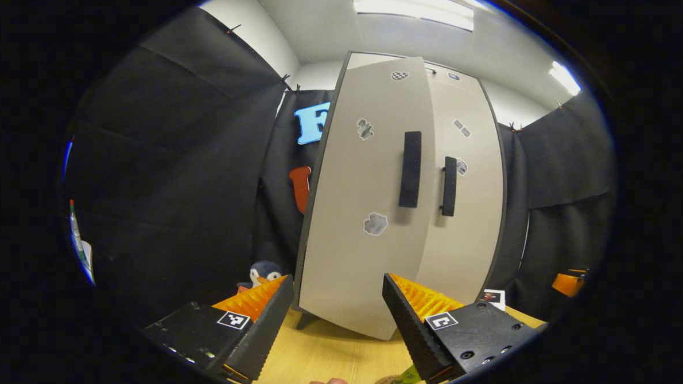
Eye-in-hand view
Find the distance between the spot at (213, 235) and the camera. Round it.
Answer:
28 in
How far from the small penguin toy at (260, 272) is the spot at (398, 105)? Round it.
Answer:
26 in
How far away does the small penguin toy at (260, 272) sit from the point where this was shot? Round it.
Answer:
20 in
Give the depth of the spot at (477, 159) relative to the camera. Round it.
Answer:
15 in
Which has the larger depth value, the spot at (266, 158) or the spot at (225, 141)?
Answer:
The spot at (266, 158)
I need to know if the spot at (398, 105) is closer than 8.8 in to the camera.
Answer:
No
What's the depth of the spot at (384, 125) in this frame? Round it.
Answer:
15 in
